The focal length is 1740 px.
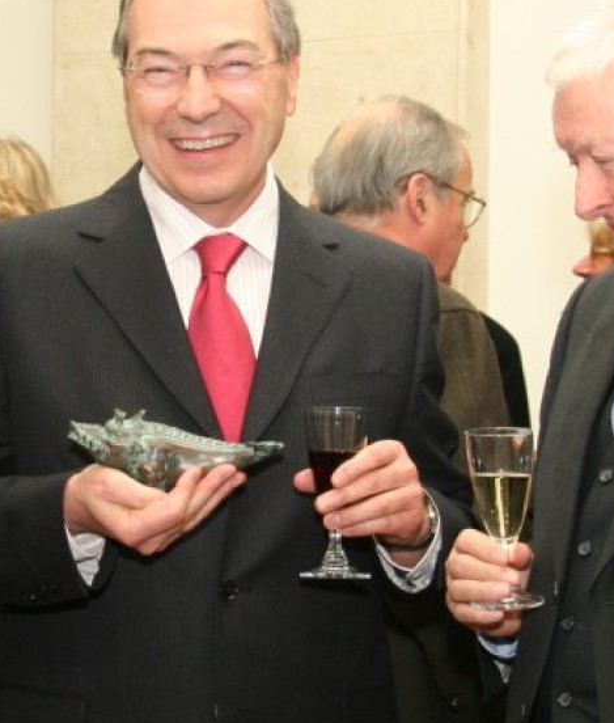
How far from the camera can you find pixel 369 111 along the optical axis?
13.6 feet

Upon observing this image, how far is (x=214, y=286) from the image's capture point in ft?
8.64

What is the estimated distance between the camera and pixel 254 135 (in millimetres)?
2645

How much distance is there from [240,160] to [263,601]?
665 mm

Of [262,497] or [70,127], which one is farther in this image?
[70,127]

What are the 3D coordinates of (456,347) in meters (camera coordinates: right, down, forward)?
(0.31, -0.03, 3.63)

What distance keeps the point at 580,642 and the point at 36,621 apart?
77cm

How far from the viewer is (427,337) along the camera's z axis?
2719mm

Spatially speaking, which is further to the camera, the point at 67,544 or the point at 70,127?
the point at 70,127

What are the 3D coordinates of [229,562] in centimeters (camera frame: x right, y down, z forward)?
(-11, 29, 249)

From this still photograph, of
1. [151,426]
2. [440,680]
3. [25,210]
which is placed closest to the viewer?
[151,426]

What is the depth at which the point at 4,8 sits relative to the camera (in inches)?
233

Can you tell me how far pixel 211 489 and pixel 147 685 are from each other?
13.8 inches

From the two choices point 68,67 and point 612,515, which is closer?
point 612,515

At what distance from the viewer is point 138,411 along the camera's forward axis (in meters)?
2.46

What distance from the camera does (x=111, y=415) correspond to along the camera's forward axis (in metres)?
2.49

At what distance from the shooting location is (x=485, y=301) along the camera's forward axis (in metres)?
5.23

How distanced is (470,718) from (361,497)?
1093mm

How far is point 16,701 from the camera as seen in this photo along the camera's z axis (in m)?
2.48

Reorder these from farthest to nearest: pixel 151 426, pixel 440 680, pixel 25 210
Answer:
pixel 25 210, pixel 440 680, pixel 151 426

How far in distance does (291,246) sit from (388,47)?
261 cm

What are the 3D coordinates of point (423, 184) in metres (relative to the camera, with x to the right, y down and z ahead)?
(0.27, -0.41, 4.02)

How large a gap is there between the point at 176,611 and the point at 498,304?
293 centimetres
